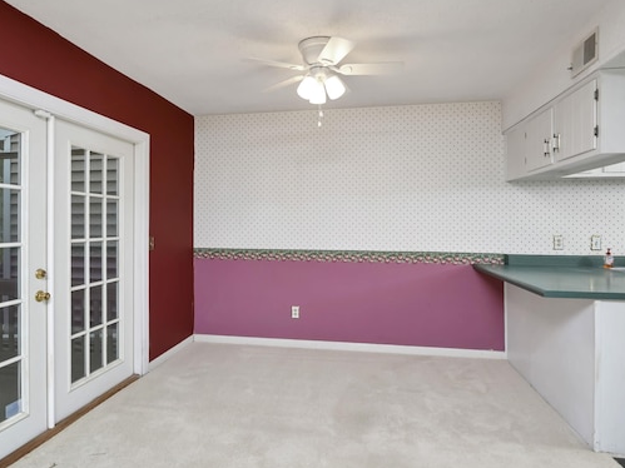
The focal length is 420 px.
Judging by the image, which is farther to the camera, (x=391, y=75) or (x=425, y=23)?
(x=391, y=75)

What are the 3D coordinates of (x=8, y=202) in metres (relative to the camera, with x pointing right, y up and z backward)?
(-1.65, 0.17, -2.16)

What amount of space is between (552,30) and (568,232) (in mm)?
1951

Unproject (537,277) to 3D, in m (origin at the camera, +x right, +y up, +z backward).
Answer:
(1.59, -0.30, -3.05)

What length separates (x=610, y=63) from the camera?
2265 millimetres

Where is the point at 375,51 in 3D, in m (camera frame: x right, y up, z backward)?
(0.41, 1.21, -2.78)

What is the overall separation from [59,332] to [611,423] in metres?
3.22

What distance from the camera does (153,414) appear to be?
2687 mm

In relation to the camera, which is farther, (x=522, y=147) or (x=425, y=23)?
(x=522, y=147)

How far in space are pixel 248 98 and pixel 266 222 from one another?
4.08 ft

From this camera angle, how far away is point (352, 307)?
4.19 metres

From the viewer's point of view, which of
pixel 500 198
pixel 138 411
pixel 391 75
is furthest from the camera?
pixel 500 198

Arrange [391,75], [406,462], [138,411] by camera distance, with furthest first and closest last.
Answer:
1. [391,75]
2. [138,411]
3. [406,462]

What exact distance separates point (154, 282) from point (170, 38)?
2.02 metres

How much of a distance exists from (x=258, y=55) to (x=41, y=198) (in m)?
1.65

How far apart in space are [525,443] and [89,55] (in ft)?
11.8

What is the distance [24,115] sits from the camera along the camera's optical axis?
2.24m

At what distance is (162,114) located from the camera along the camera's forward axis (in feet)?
12.1

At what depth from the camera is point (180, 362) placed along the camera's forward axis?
3.73 meters

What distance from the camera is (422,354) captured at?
13.4 ft

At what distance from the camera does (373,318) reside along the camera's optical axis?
4.16 meters

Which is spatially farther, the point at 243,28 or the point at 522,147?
the point at 522,147

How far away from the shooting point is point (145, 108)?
11.2 ft
